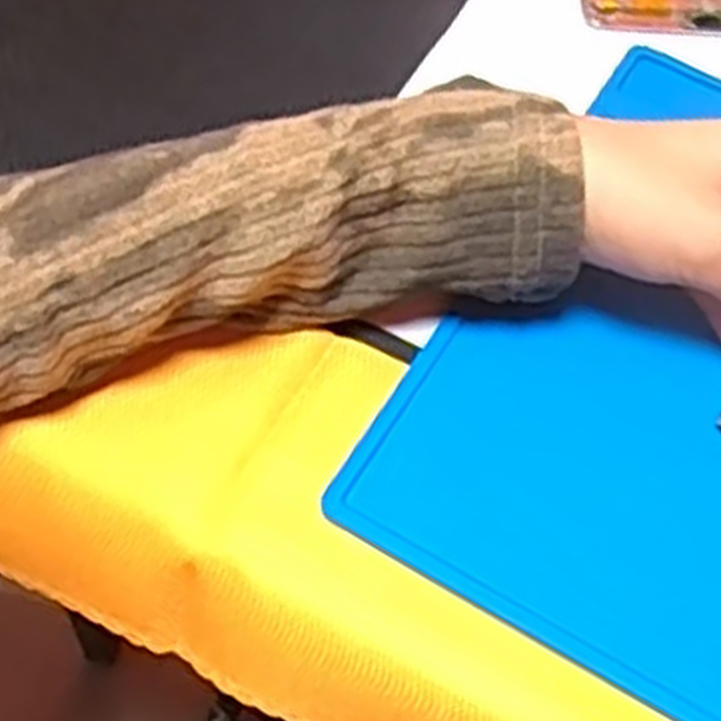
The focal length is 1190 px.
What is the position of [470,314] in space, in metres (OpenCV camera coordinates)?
(0.035, -0.015, 0.376)

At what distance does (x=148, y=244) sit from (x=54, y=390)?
5.2 centimetres

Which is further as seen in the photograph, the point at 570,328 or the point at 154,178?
the point at 570,328

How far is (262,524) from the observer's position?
33.7cm

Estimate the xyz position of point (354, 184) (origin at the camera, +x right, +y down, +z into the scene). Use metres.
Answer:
(-0.002, -0.049, 0.330)

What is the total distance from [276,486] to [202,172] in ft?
0.299

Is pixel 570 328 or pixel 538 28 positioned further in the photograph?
pixel 538 28

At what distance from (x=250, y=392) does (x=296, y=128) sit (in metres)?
0.081

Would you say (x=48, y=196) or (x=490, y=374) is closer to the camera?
(x=48, y=196)

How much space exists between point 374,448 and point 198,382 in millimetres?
57

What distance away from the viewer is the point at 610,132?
333 mm

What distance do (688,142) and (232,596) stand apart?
0.183m

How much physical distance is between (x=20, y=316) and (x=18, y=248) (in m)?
0.018

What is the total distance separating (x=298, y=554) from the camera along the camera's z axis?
1.094ft

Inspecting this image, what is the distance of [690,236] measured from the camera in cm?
33.0

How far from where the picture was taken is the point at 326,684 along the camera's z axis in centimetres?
33.4

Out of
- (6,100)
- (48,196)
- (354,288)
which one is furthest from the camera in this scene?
(6,100)

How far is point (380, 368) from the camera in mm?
363

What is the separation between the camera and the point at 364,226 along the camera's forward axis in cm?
34.2

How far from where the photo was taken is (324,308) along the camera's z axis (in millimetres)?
358

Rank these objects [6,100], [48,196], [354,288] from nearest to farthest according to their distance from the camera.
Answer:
[48,196] < [354,288] < [6,100]

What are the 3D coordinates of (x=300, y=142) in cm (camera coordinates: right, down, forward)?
(-1.7, -6.1, 32.9)

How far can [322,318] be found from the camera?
1.184 ft
